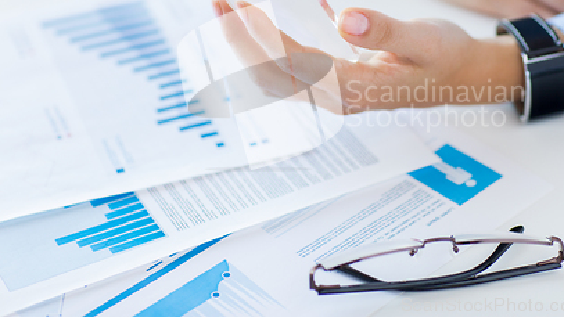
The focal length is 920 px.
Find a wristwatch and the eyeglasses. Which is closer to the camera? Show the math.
Wristwatch: pixel (541, 67), depth ≈ 56.0 cm
Eyeglasses: pixel (433, 245), depth ≈ 46.5 cm
Depths: 46.5 < 56.0
Closer to the camera: eyeglasses
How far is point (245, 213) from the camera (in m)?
0.482
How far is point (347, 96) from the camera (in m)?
0.511
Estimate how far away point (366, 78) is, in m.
0.503
